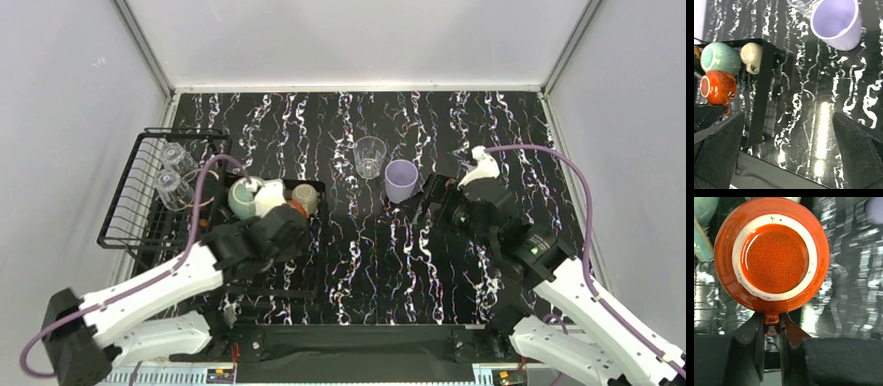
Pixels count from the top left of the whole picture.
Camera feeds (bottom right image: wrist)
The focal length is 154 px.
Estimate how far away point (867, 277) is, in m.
0.328
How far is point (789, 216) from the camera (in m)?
0.083
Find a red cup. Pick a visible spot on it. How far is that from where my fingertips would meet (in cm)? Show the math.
Where the fingertips would meet: pixel (772, 312), depth ≈ 14.9 cm
Red cup: pixel (772, 256), depth ≈ 8.8 cm
Forward = object depth − fingertip depth = 8.8 − 14.9 = -6.1 cm
Right of the fingertips ≈ 0.1 cm
Down from the fingertips ≈ -4.0 cm
Straight-line distance = √(forward² + right² + down²) = √((-6.1)² + 0.1² + (-4.0)²) = 7.3 cm
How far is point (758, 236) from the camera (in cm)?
8.5
